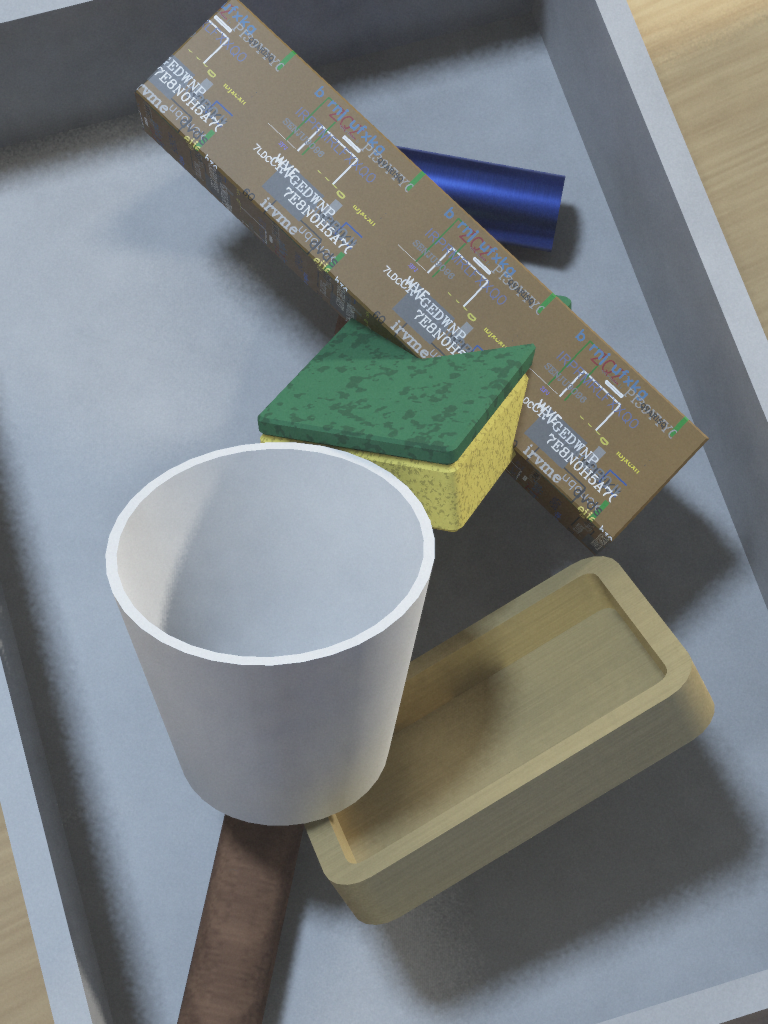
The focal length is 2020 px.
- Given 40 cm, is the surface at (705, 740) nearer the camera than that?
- No.
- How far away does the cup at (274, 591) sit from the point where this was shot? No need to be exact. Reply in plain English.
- The camera sees the cup at (274, 591) at a depth of 61 cm.
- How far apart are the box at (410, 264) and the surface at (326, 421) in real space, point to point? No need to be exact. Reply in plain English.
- Measured point to point, the box at (410, 264) and the surface at (326, 421) are 6 cm apart.
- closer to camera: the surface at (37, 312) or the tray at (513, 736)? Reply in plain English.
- Of the two, the surface at (37, 312) and the tray at (513, 736), the one nearest the camera is the tray at (513, 736).
